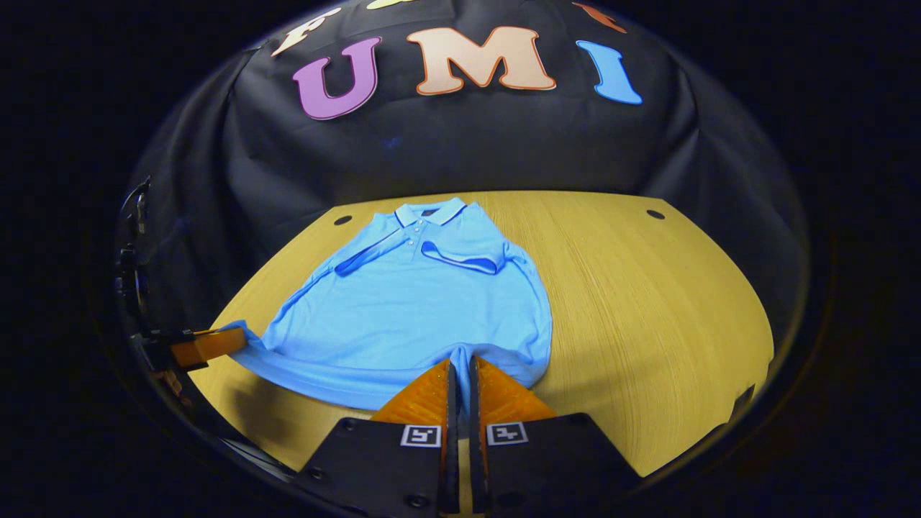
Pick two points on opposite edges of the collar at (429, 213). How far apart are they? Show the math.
Actual span ~ 14.7 cm
Opposite edges: (397, 218), (463, 209)
Span in the image = sqrt((463 - 397)**2 + (218 - 209)**2) = 67 px
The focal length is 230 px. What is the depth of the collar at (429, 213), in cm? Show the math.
Depth = focal length * actual span / span in the image = 230 * 14.7 / 67 = 50.5 cm
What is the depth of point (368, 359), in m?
0.215
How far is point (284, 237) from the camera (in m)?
0.659
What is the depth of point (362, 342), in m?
0.234
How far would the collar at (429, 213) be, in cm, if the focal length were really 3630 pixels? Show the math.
Depth = focal length * actual span / span in the image = 3630 * 14.7 / 67 = 796.4 cm
